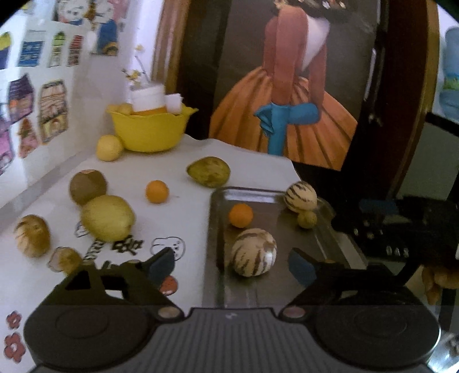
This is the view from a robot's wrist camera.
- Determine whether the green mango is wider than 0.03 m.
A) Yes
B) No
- A
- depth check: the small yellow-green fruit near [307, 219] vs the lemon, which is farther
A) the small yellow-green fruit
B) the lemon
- B
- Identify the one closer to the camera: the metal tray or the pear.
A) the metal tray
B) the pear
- B
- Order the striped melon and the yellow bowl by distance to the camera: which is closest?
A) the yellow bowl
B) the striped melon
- B
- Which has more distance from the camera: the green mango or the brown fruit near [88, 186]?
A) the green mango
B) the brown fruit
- A
